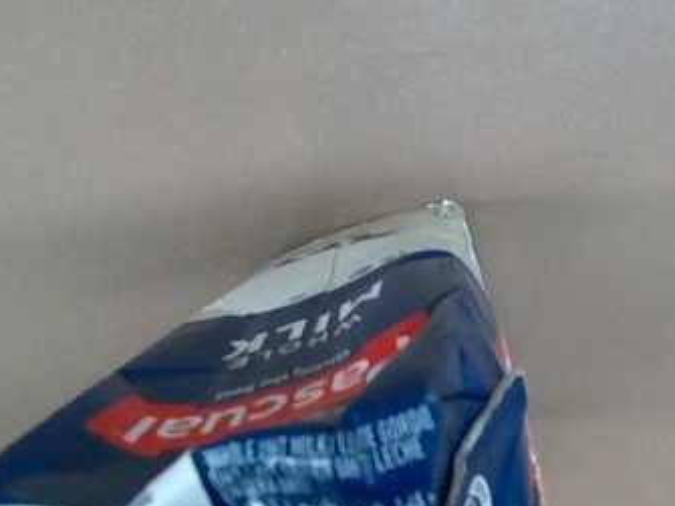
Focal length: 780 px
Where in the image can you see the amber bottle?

No amber bottle in view.

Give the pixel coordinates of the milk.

[291, 452]

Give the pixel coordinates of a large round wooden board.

Not in frame.

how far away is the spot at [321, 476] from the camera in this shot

100mm.

